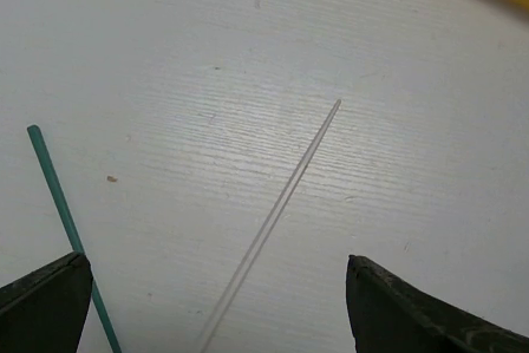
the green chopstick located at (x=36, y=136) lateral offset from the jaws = Left 13 cm.
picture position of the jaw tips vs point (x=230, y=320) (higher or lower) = Higher.
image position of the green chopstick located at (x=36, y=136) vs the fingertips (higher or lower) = Higher.
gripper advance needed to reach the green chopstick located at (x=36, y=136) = 15 cm.
